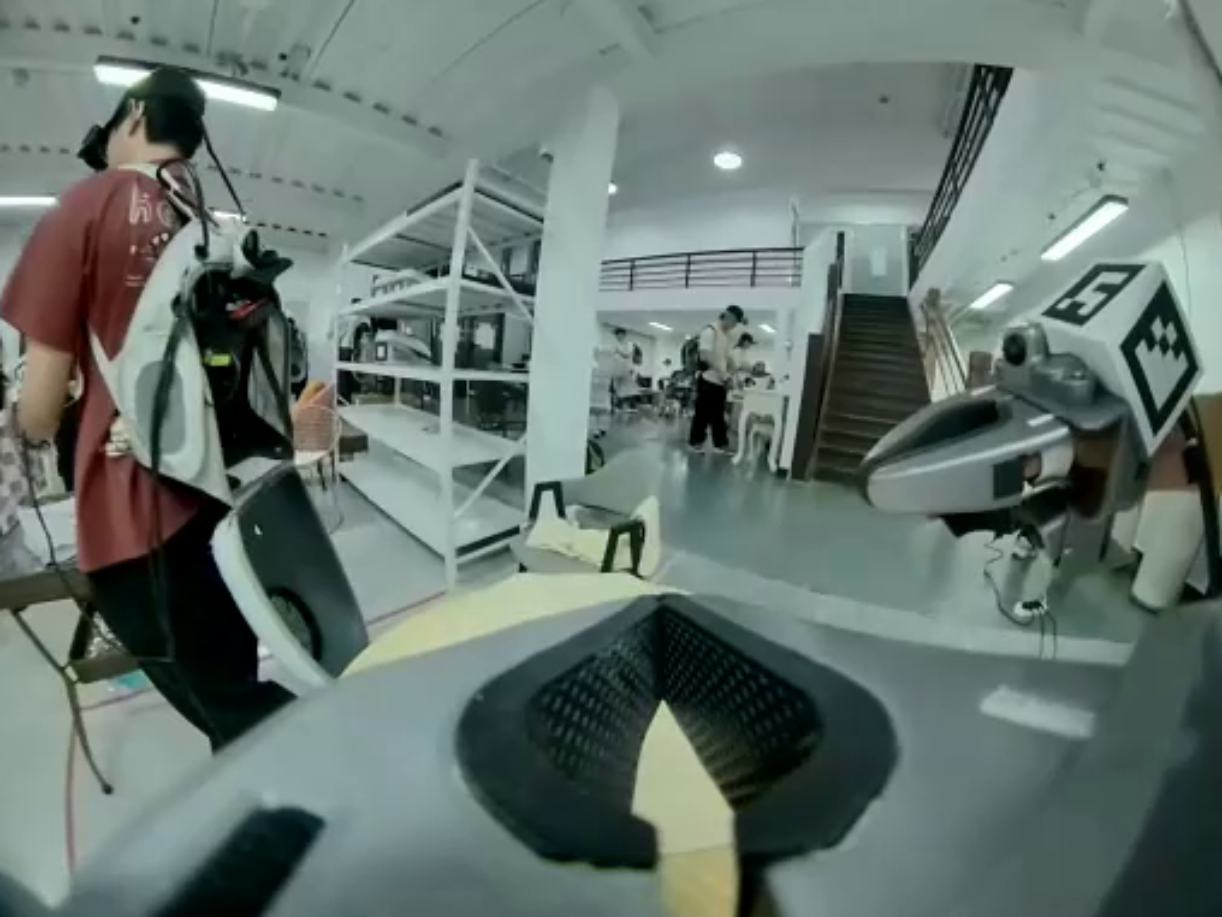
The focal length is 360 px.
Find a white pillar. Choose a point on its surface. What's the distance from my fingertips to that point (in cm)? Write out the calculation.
Where the fingertips would meet: pixel (669, 594), depth ≈ 11.0 cm
White pillar: pixel (585, 140), depth ≈ 154.4 cm
Forward = object depth − fingertip depth = 154.4 − 11.0 = 143.4 cm
Right of the fingertips ≈ -30.5 cm
Down from the fingertips ≈ -149.1 cm
Total distance = √(forward² + right² + down²) = √(143.4² + (-30.5)² + (-149.1)²) = 209.1 cm
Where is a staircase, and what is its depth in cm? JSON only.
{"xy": [881, 374], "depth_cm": 388.8}
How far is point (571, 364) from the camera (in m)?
1.805
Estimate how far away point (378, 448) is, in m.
3.238
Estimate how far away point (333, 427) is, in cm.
220.5
